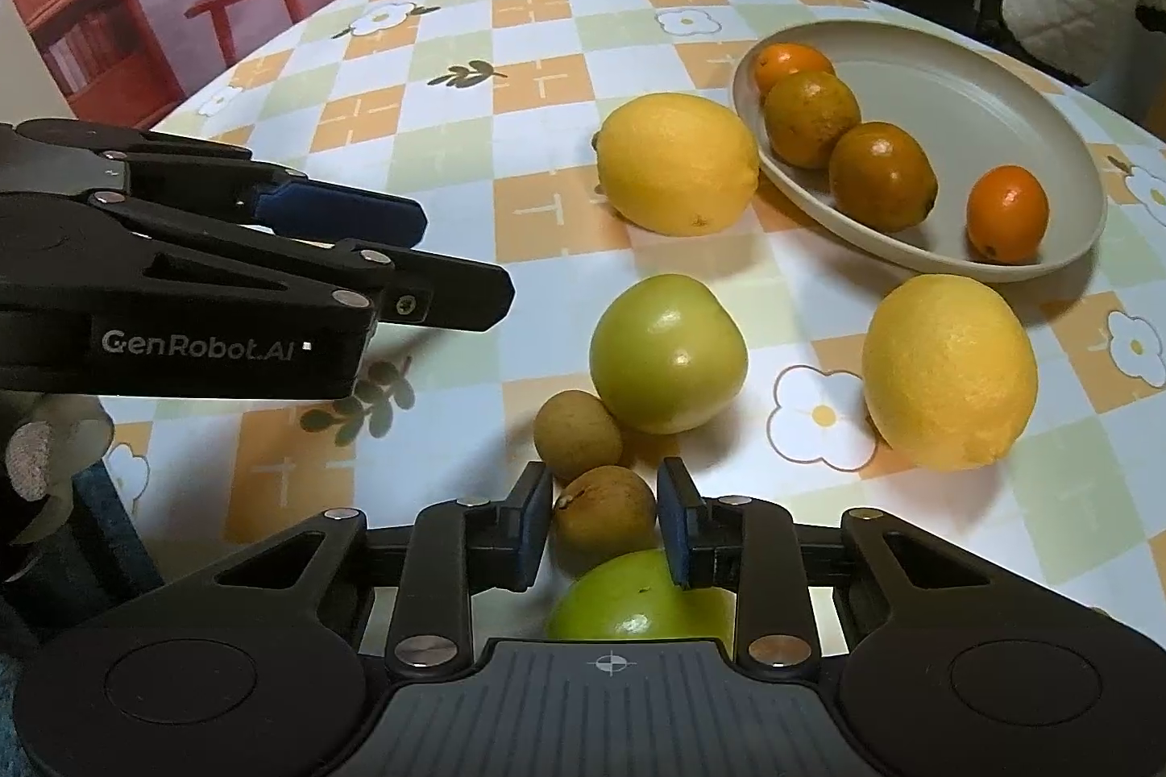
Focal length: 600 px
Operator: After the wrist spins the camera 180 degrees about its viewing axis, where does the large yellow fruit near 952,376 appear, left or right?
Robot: left
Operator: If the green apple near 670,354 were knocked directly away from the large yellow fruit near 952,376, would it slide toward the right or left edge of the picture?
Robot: left
